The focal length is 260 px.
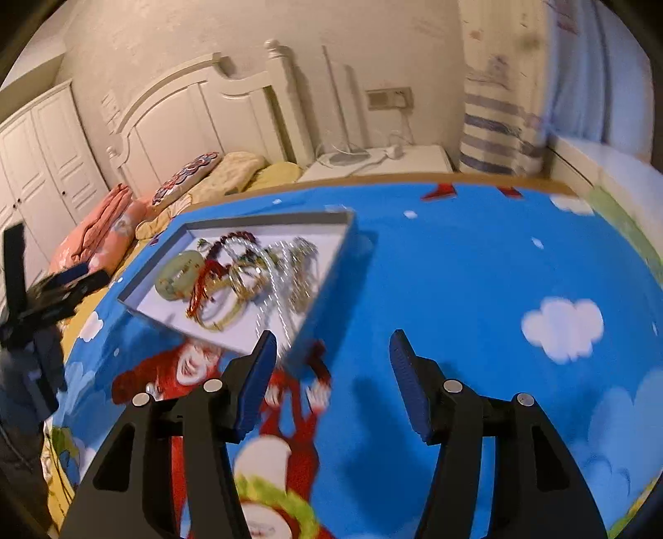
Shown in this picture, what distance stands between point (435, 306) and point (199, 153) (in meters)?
1.370

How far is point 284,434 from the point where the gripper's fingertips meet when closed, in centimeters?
7.8

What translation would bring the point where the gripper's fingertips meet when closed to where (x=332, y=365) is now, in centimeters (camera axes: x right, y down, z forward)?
(-0.2, 2.9, 4.6)

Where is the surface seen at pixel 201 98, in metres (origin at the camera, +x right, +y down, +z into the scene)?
(-0.616, -0.821, 0.868)

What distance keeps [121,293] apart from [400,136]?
1011 millimetres

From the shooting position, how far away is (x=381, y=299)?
0.681ft

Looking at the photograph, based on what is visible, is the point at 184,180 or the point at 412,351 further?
the point at 184,180

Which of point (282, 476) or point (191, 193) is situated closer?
point (282, 476)

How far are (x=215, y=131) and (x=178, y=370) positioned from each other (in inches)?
46.89

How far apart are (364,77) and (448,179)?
2.432ft

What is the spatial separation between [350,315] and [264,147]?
1.062 m

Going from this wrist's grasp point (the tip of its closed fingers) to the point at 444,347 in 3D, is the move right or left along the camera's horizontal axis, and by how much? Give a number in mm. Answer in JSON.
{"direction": "right", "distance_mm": 77}

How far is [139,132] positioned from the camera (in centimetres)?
104.5

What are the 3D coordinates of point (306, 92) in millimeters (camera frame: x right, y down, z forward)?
(-110, -733, 841)

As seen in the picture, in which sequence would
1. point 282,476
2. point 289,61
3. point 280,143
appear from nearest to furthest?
1. point 282,476
2. point 289,61
3. point 280,143

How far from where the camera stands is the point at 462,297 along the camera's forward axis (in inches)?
7.39

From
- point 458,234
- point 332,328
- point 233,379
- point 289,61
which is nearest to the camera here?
point 233,379

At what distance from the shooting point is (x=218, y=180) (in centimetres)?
87.6

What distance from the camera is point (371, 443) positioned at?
0.129 metres

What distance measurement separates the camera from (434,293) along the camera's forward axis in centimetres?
19.7

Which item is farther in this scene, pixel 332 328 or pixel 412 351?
pixel 332 328

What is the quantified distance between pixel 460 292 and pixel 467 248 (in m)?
0.056

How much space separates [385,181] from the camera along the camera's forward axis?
1.160ft

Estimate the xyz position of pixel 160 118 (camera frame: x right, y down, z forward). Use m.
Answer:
(-0.951, -0.855, 0.967)

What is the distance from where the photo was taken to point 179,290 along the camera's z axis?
0.256 metres

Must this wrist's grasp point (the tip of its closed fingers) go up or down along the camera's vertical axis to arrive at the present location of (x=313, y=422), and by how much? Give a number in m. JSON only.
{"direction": "down", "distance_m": 0.060}

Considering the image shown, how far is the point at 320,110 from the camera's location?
0.887 meters
